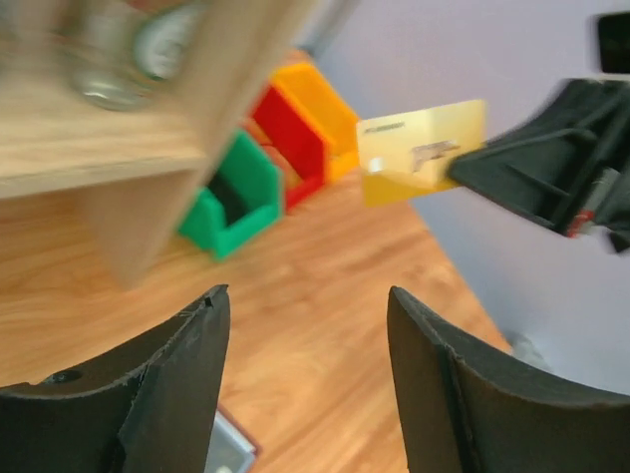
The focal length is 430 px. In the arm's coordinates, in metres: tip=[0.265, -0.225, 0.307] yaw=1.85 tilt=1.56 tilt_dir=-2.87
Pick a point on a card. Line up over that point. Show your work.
Card: pixel (411, 142)
Going straight down, the gripper lands at: (120, 456)
Error right in the image ≈ 0.071 m
Error up in the image ≈ 0.131 m
Image right, in the arm's axes = (cos(yaw), sin(yaw)) = (cos(1.85), sin(1.85)) = (-0.276, 0.961)
Image up, in the arm's axes = (-sin(yaw), cos(yaw)) = (-0.961, -0.276)
Move = error right · image right + error up · image up = 0.071 · (-0.276, 0.961) + 0.131 · (-0.961, -0.276) = (-0.145, 0.032) m
Target = tip + move = (0.265, -0.225) + (-0.145, 0.032) = (0.120, -0.193) m
Distance to move = √((-0.145)² + 0.032²) = 0.148 m
Already lined up (within 0.02 m)? 0.148 ≥ 0.02, so no
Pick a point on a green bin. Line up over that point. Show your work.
Green bin: pixel (237, 207)
Going straight down, the gripper lands at: (120, 456)
Error right in the image ≈ 0.062 m
Error up in the image ≈ 0.296 m
Image right, in the arm's axes = (cos(yaw), sin(yaw)) = (cos(1.85), sin(1.85)) = (-0.276, 0.961)
Image up, in the arm's axes = (-sin(yaw), cos(yaw)) = (-0.961, -0.276)
Move = error right · image right + error up · image up = 0.062 · (-0.276, 0.961) + 0.296 · (-0.961, -0.276) = (-0.302, -0.022) m
Target = tip + move = (0.265, -0.225) + (-0.302, -0.022) = (-0.037, -0.247) m
Distance to move = √((-0.302)² + (-0.022)²) = 0.303 m
Already lined up (within 0.02 m)? 0.303 ≥ 0.02, so no
